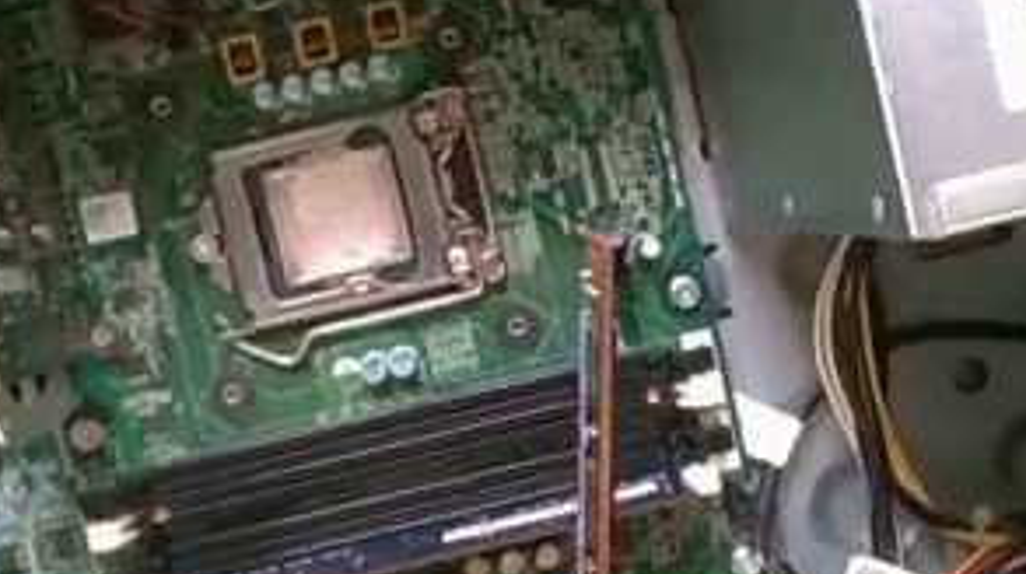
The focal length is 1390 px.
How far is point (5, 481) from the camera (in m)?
0.356
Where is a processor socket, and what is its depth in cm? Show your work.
Position in the image: (351, 218)
Edges: (220, 244), (484, 187)
Size in the image = sqrt((484 - 220)**2 + (244 - 187)**2) = 270 px
Actual size ~ 6.8 cm
Depth = focal length * actual size / size in the image = 1390 * 6.8 / 270 = 35.0 cm
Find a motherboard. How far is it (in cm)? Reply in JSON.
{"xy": [166, 166], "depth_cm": 35.2}
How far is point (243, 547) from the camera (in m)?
0.351
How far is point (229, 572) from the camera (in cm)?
34.9
